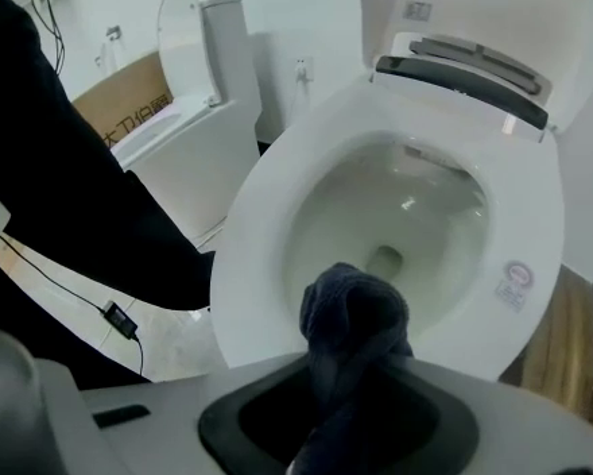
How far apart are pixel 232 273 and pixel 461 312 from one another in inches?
7.54

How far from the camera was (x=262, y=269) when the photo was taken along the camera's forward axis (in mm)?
175

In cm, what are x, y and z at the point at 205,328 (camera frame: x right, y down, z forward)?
(-28.9, 27.3, 58.8)

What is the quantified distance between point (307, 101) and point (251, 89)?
8.10 inches

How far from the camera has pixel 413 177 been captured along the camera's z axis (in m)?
0.363

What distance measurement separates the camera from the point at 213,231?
82.3cm

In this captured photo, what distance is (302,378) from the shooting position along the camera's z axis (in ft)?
0.266

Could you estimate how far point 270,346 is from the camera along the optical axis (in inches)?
5.37

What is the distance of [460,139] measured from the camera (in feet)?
0.729

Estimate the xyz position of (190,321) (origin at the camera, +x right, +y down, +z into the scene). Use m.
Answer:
(-0.347, 0.261, 0.607)

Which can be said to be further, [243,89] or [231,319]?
[243,89]

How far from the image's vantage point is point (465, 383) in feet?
0.159

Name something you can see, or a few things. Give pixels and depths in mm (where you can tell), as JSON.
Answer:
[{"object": "white glazed toilet seat", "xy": [538, 231]}, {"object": "glossy white toilet seat", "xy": [247, 231], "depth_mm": 195}, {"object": "cloth", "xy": [348, 317]}]

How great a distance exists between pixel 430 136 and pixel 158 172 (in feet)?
2.227

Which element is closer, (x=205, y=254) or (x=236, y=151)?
(x=205, y=254)

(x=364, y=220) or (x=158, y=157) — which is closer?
(x=364, y=220)

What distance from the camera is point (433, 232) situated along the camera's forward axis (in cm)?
36.2

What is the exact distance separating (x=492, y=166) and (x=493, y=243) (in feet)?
0.444
